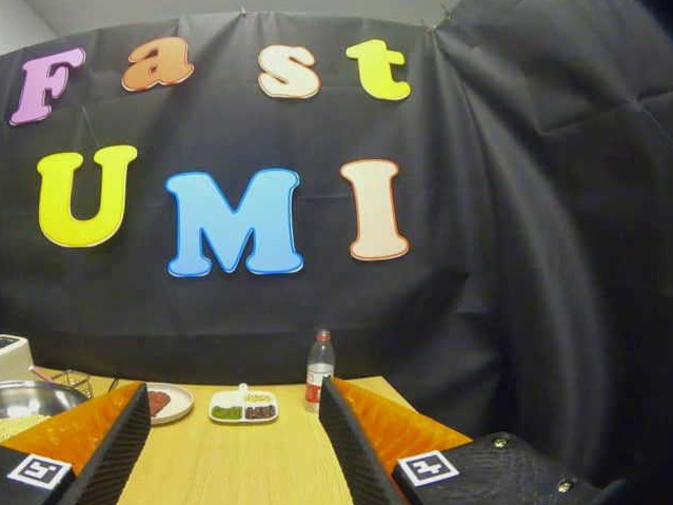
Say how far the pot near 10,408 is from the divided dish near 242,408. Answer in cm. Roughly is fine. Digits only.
52

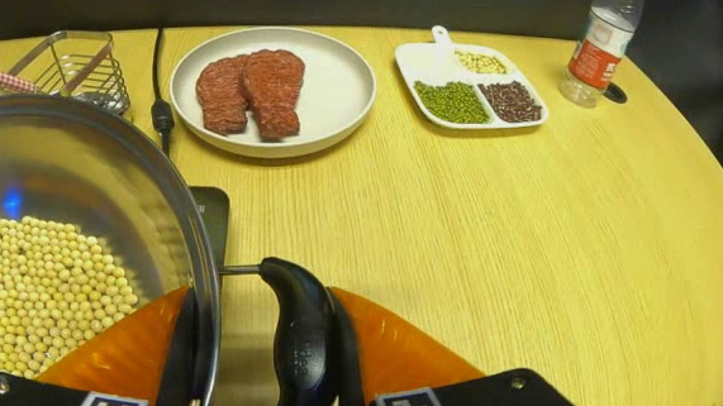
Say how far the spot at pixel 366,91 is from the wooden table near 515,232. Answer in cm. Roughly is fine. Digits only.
21

